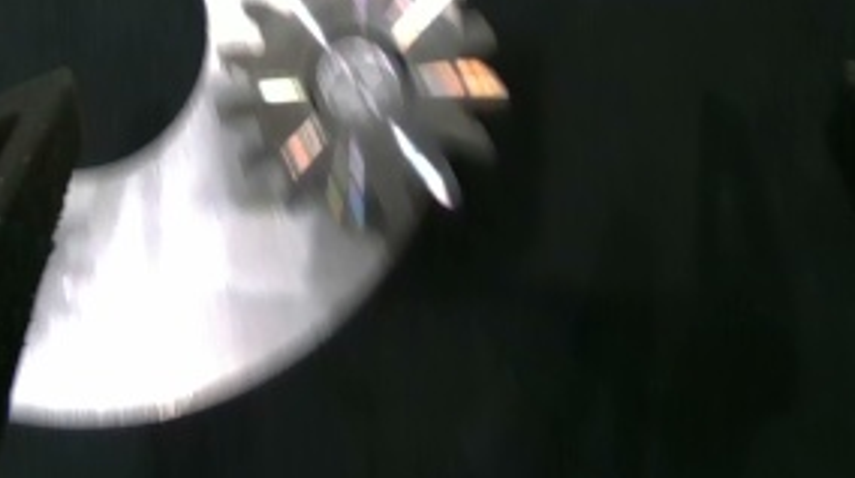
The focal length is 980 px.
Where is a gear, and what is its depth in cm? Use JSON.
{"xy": [365, 91], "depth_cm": 14.4}
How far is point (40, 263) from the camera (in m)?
0.108
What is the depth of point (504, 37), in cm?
17.5
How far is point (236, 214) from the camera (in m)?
0.172
